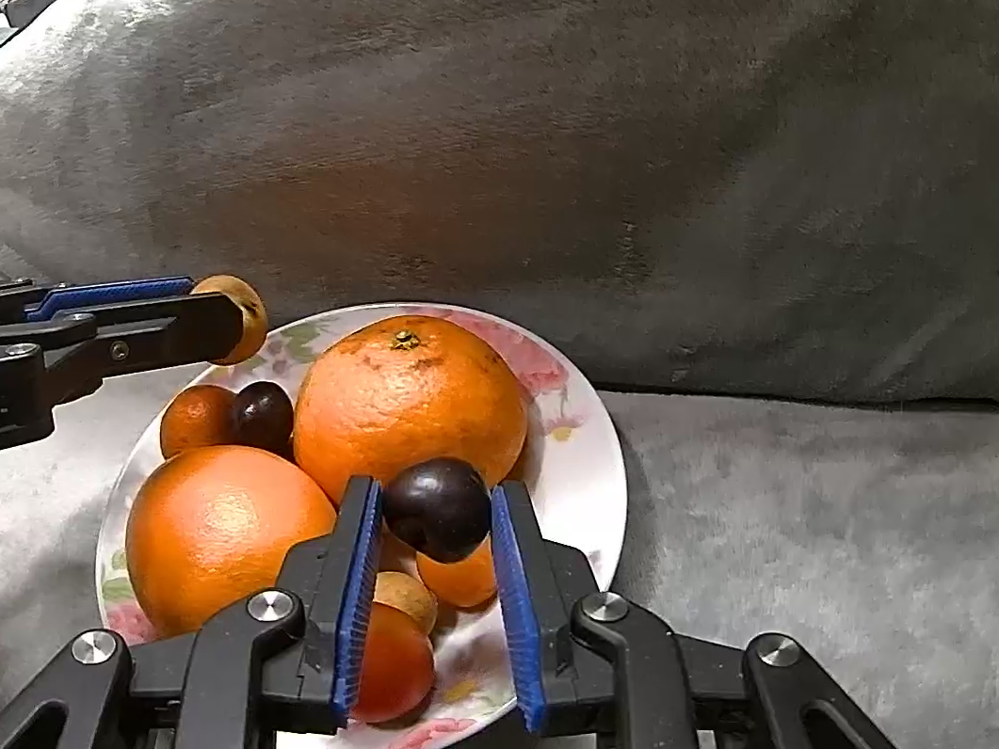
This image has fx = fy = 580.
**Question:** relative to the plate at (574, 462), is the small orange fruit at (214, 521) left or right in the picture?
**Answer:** left

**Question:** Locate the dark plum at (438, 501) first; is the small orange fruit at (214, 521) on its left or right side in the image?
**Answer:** left

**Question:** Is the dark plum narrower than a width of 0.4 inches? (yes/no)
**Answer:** No.

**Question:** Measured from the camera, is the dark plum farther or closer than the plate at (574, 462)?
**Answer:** closer

